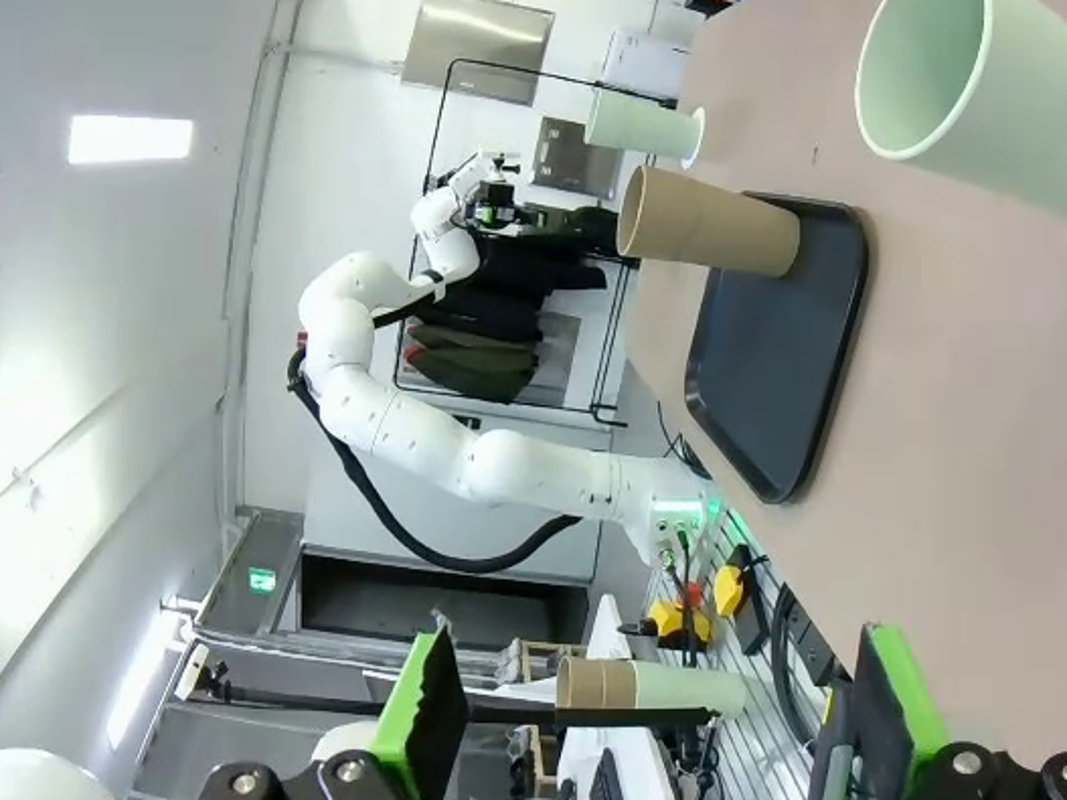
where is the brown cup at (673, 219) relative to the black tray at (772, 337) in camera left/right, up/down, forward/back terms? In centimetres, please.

Left 9.8 cm / up 9.2 cm / back 7.8 cm

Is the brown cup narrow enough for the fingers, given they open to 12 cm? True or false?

True

